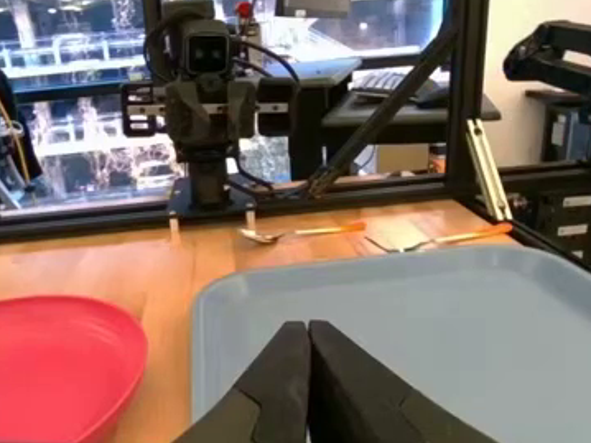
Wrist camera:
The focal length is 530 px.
Along the camera's viewing axis, the point at column 139, row 109 is 0.550m out.
The distance between the lens and the point at column 305, row 292 is 0.538m.
Comparing how far the point at column 155, row 247 and the point at column 107, row 23 are from the camera, the farther is the point at column 107, row 23.
Between the point at column 254, row 379 and the point at column 41, row 274, the greater distance from the camera belongs to the point at column 41, row 274.
The segment joining the point at column 155, row 247 and the point at column 139, row 109 has a length of 0.193m.
The vector from the point at column 254, row 379 to the point at column 41, row 274 has a length of 0.602m.
